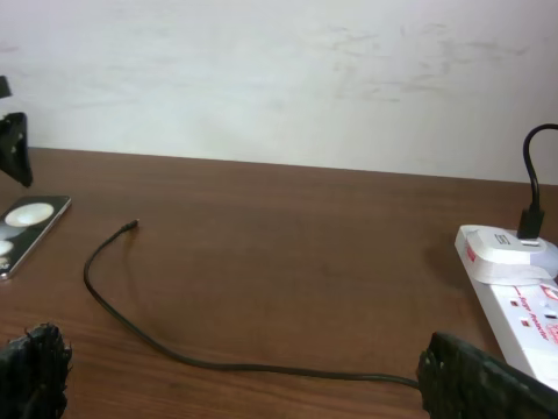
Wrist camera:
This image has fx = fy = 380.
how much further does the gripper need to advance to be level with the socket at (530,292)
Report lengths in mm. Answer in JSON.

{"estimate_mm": 189}

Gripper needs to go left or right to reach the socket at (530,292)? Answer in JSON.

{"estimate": "right"}

